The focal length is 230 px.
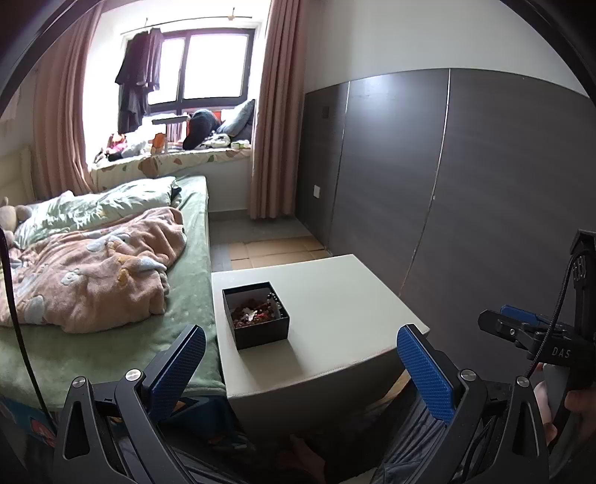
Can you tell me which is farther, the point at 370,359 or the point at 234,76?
the point at 234,76

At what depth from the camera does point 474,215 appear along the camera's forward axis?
0.60 metres

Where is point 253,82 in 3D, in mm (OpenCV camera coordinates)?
(-551, -2083, 2086)

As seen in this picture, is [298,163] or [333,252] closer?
[333,252]

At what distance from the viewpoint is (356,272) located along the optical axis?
2.128ft

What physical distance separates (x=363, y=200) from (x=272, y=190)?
92.3cm

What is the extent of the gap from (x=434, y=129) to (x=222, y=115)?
240.1cm

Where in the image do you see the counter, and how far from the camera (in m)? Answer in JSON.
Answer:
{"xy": [335, 298], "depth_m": 0.549}

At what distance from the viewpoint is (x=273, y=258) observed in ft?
5.00

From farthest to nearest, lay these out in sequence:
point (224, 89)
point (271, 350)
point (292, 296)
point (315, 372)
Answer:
point (224, 89), point (292, 296), point (271, 350), point (315, 372)

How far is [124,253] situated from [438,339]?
3.773 feet

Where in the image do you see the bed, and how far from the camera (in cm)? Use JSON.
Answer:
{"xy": [179, 298], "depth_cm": 48.6}

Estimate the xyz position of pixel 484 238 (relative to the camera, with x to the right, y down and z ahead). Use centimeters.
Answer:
(61.0, -6.7, 57.6)

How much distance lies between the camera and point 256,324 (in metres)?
0.38

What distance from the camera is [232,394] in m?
0.31

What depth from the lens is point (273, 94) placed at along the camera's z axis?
4.750ft

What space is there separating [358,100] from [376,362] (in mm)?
1299

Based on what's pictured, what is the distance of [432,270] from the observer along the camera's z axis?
815 millimetres

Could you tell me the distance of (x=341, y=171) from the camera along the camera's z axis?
1.36 meters
